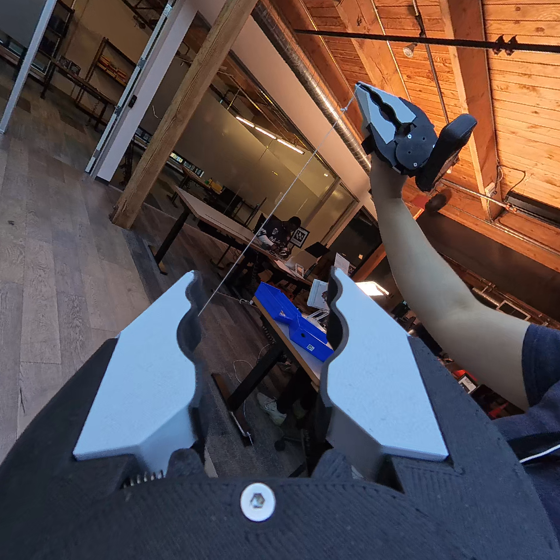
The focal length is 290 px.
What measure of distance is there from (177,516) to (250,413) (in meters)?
2.185

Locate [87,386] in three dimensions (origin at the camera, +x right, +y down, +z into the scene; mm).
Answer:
(-50, 28, 72)

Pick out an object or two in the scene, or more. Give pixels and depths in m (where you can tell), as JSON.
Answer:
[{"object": "thin white yoyo string", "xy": [275, 210]}, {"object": "wooden post", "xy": [189, 98], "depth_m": 2.890}, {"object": "table", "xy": [299, 349], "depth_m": 1.682}]

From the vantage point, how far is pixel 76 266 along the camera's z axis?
2111 millimetres

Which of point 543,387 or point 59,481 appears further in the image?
point 543,387

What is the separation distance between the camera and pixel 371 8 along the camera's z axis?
11.104 feet

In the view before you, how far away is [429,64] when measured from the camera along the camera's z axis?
11.812ft

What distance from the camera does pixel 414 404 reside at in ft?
0.231

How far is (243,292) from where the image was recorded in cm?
407.9

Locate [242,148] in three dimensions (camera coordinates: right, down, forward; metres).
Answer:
(-0.634, -2.116, 4.902)

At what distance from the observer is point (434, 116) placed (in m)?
4.337

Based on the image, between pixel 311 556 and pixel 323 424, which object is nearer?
pixel 311 556

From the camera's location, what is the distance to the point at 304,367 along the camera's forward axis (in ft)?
5.137

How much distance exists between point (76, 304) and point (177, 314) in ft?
6.894

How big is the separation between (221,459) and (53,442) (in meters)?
1.783

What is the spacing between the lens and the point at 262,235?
436.5cm

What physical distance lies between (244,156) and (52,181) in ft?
9.237

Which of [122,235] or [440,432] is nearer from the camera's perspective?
[440,432]
